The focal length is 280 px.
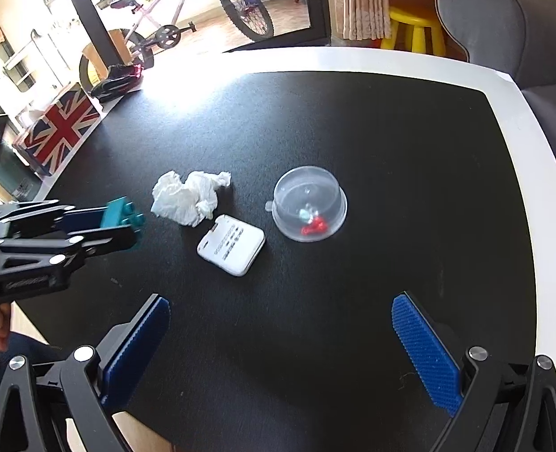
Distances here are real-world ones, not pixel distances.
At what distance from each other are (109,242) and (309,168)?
15.9 centimetres

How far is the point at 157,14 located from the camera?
1.099m

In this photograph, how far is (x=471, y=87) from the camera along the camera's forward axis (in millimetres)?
271

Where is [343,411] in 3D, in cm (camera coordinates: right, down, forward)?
(4.1, 11.7, 14.0)

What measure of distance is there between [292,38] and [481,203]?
143.8cm

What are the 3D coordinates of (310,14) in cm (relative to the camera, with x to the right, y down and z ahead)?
(17.1, -110.3, 112.0)

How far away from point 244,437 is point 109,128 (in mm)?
484

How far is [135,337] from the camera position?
0.260 ft

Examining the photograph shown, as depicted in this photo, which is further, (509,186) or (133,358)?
(509,186)

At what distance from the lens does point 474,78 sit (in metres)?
0.281

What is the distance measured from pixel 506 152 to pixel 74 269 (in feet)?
1.274

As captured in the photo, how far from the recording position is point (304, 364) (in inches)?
6.39

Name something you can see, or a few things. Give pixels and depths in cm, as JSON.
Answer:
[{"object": "Union Jack box", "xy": [63, 127], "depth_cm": 37.0}]

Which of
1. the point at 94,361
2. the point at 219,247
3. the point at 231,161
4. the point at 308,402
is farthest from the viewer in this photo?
the point at 231,161

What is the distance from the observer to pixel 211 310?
19.5 centimetres

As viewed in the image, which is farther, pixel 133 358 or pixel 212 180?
pixel 212 180

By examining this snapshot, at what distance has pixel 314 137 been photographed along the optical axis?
0.266 meters

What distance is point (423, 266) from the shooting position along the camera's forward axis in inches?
6.99
